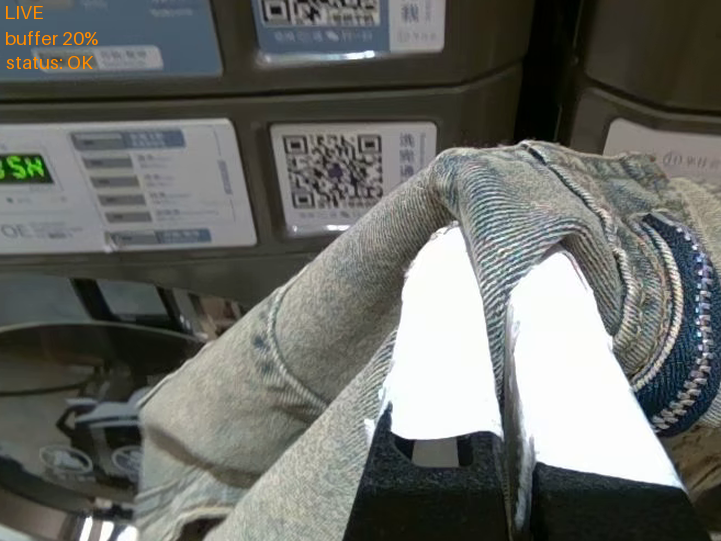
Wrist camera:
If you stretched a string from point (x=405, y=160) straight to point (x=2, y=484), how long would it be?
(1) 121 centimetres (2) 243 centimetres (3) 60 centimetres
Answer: (3) 60 centimetres
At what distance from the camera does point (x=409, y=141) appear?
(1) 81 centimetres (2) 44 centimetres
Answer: (2) 44 centimetres
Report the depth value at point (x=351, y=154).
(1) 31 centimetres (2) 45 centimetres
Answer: (2) 45 centimetres
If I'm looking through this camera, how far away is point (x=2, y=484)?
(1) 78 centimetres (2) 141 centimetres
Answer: (1) 78 centimetres
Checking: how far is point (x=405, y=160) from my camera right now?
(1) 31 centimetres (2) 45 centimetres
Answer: (2) 45 centimetres
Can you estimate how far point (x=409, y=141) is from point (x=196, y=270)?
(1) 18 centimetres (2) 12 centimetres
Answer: (1) 18 centimetres
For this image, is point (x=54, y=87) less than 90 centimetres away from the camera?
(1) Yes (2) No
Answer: (1) Yes
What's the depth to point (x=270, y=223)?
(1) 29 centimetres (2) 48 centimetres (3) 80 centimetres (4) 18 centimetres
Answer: (2) 48 centimetres
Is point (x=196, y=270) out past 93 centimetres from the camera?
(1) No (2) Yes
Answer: (1) No
